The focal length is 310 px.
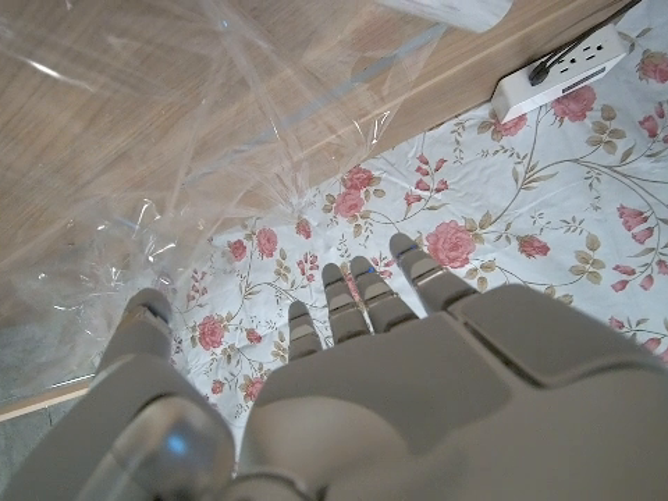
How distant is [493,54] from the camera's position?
1.377 ft

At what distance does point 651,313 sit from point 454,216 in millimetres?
297

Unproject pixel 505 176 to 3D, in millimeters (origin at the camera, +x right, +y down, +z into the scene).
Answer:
(286, -115, 553)

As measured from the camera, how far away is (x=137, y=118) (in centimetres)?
26.7

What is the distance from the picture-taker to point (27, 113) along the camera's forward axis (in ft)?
0.711

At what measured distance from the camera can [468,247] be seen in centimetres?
56.9

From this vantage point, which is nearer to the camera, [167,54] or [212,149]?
[167,54]

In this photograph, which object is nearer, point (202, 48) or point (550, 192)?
point (202, 48)

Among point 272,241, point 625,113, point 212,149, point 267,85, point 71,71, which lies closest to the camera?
point 71,71

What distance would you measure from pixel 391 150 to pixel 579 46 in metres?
0.280

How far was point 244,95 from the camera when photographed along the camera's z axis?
297mm

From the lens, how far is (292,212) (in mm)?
676

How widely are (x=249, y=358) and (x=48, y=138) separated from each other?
597 mm

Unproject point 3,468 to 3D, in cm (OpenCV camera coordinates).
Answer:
(-86.2, 52.2, 72.0)

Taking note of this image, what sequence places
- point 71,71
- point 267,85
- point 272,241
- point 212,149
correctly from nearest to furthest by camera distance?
point 71,71, point 267,85, point 212,149, point 272,241

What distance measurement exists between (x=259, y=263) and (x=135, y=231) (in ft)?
0.891

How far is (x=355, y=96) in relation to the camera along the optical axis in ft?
1.244

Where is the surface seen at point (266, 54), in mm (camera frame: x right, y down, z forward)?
(-58, -152, 262)

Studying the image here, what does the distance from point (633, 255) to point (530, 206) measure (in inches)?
5.75

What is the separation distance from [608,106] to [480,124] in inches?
6.68

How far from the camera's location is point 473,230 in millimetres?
565

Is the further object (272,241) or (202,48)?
(272,241)

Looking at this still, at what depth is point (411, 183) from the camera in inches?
23.57
